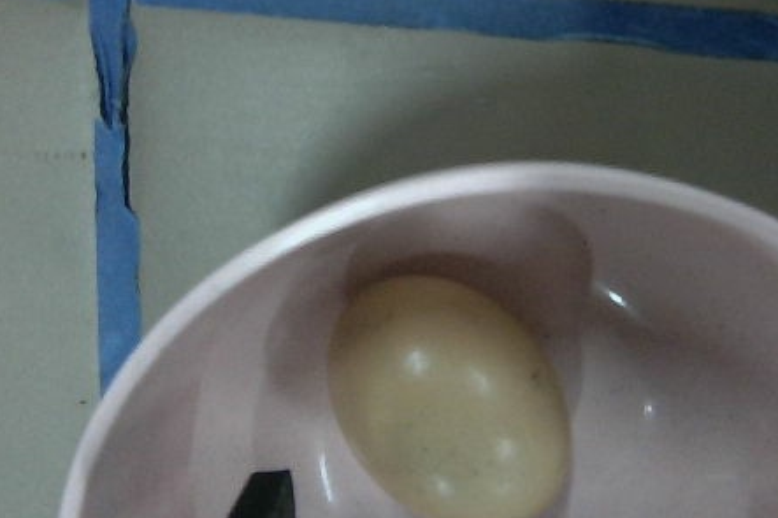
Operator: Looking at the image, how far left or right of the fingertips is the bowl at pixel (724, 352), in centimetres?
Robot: About 4.1 cm right.
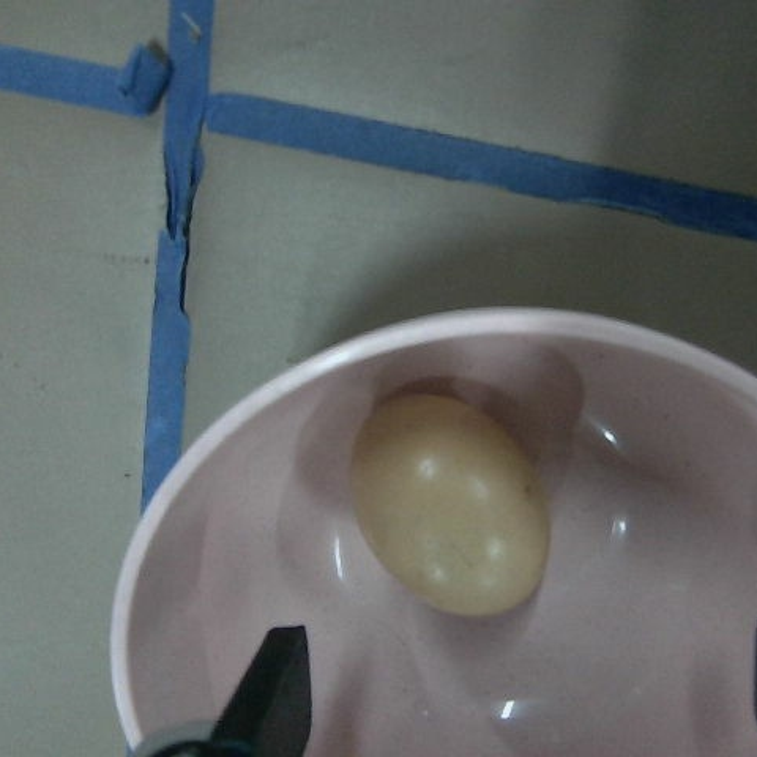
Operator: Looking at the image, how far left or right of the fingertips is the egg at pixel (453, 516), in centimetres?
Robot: About 1.6 cm left.
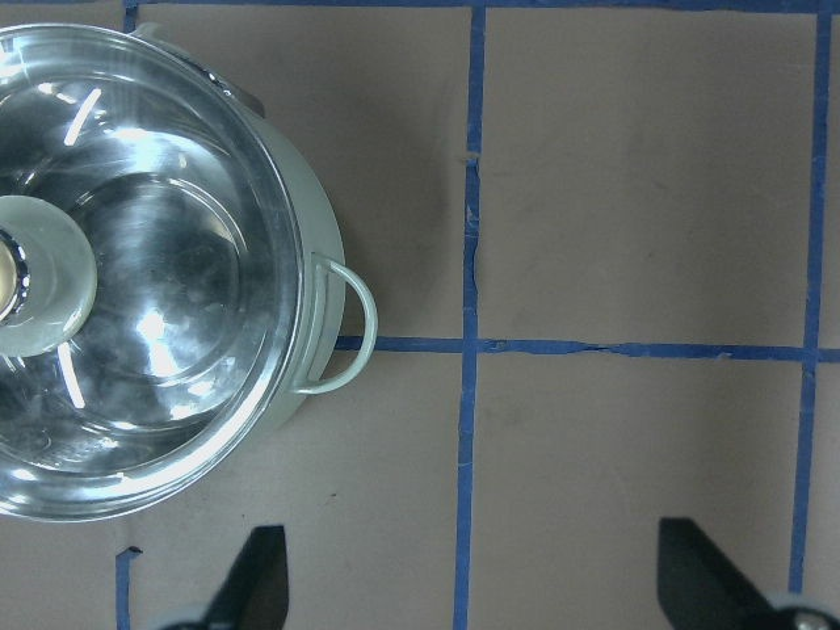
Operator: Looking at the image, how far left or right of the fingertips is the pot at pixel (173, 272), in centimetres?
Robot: About 16.5 cm left.
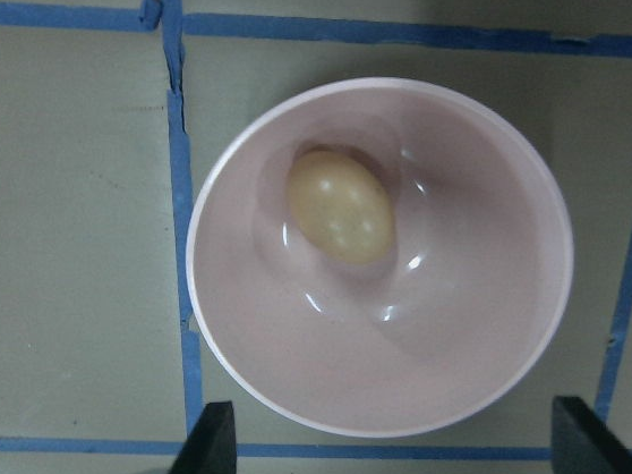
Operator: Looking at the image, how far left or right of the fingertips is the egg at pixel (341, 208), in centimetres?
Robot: About 1.5 cm left.
